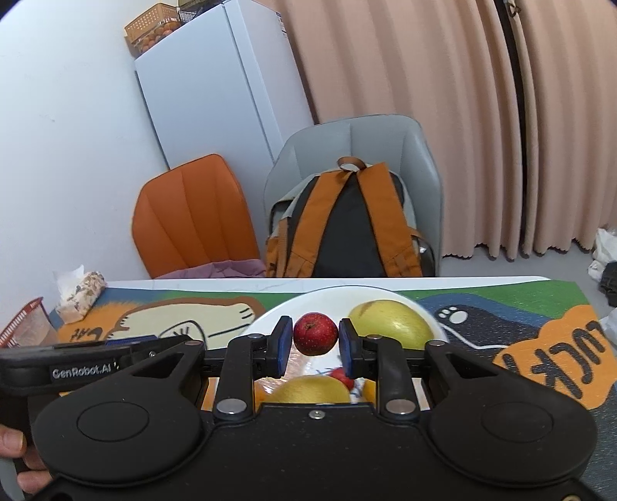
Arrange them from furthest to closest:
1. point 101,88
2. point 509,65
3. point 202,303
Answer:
point 509,65 → point 101,88 → point 202,303

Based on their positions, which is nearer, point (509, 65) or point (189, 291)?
point (189, 291)

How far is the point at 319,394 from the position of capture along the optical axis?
17.7 centimetres

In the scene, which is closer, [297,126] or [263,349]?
[263,349]

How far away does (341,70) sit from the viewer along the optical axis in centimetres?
110.8

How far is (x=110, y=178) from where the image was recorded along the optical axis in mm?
822

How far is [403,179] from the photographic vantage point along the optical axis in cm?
59.9

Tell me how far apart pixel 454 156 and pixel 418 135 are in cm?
73.1

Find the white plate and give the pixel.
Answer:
[270, 320]

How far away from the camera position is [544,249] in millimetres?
1217

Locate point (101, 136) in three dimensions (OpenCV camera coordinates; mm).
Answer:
(-786, -430, 763)

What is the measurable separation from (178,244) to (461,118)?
4.226ft

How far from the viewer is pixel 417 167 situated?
1.870 feet

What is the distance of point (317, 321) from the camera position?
0.13 m

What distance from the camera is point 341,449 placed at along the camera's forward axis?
0.04 m

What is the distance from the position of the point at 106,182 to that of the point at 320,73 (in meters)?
1.01

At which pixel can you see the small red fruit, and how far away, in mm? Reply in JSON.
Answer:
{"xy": [315, 333], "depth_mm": 125}

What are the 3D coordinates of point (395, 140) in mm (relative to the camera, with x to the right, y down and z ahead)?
(180, -262, 608)

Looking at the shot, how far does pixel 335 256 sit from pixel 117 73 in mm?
1126
